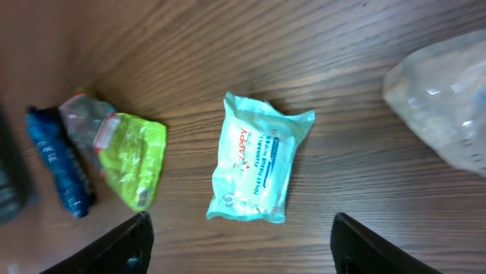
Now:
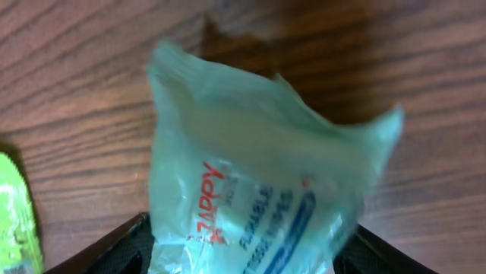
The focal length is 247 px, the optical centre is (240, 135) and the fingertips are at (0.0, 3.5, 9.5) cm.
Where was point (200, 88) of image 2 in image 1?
[239, 105]
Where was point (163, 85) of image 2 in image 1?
[228, 104]
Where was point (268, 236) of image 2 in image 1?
[264, 155]
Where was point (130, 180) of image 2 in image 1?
[213, 146]
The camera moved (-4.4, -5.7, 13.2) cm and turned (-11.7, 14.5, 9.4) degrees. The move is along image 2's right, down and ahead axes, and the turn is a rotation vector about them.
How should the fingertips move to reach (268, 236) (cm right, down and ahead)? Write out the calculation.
Match in image 1: (264, 155)
Lens distortion: small
With the camera's turn undone = (264, 155) rotated by (11.7, -14.5, -9.4) degrees = (200, 105)
Shift in y = 105 − 236 = -131 px
Pixels from centre = 105 − 135 = -30 px
Depth = (focal length × move down − pixels from centre × move ahead) ÷ shift = (247 × (-5.7) − (-30) × 13.2) ÷ (-131) = (-1407.9 − (-396)) ÷ (-131) = -1011.9 ÷ (-131) = 7.7 cm
Right of the camera = (x − centre x) × depth ÷ focal length = (268 − 240) × 7.7 ÷ 247 = 0.9 cm
Down from the camera = (y − centre y) × depth ÷ focal length = (236 − 135) × 7.7 ÷ 247 = 3.1 cm
From the fingertips = (right, down, depth) − fingertips = (0.9, 3.1, 7.7) − (0.0, 3.5, 9.5) = (0.9, -0.4, -1.8) cm
Between the fingers? maybe
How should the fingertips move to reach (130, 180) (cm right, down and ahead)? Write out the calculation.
Match in image 1: (213, 146)
Lens distortion: small
With the camera's turn undone = (213, 146) rotated by (11.7, -14.5, -9.4) degrees = (144, 104)
Shift in y = 104 − 180 = -76 px
Pixels from centre = 104 − 135 = -31 px
Depth = (focal length × move down − pixels from centre × move ahead) ÷ shift = (247 × (-5.7) − (-31) × 13.2) ÷ (-76) = (-1407.9 − (-409.2)) ÷ (-76) = -998.7 ÷ (-76) = 13.1 cm
Right of the camera = (x − centre x) × depth ÷ focal length = (130 − 240) × 13.1 ÷ 247 = -5.8 cm
Down from the camera = (y − centre y) × depth ÷ focal length = (180 − 135) × 13.1 ÷ 247 = 2.4 cm
From the fingertips = (right, down, depth) − fingertips = (-5.8, 2.4, 13.1) − (0.0, 3.5, 9.5) = (-5.8, -1.1, 3.6) cm
Between the fingers? no
